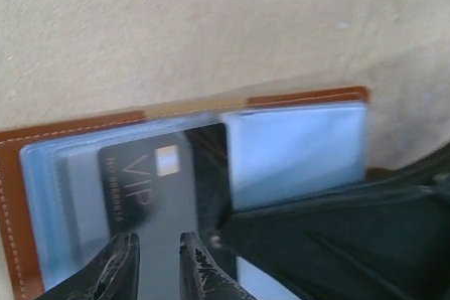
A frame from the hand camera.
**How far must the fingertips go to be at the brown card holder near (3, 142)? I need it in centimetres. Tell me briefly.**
Around 6.3 centimetres to the brown card holder.

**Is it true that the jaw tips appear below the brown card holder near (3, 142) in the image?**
Yes.

